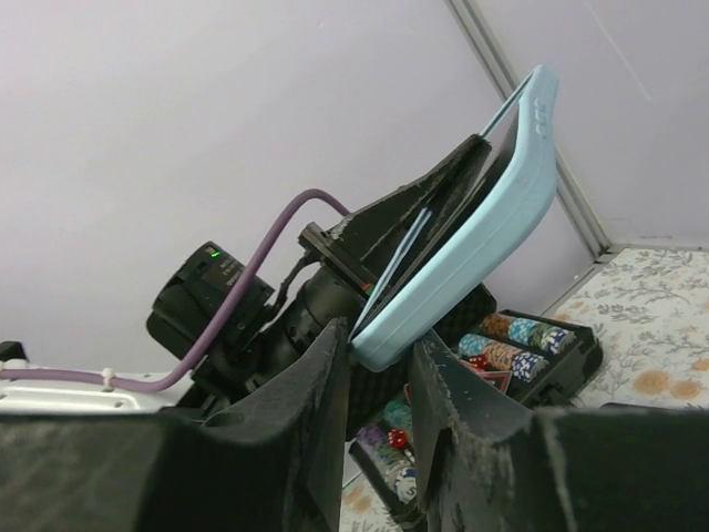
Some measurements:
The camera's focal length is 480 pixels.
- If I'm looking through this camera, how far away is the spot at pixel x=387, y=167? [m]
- Roughly 0.787 meters.
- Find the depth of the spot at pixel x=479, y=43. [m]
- 0.794 meters, roughly.
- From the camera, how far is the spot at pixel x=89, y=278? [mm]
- Around 700 millimeters.
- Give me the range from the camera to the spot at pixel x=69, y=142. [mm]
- 681 millimeters, roughly.
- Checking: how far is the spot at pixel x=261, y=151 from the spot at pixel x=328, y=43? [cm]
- Around 19.9 centimeters, point to point.
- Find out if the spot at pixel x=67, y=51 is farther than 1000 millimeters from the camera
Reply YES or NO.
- NO
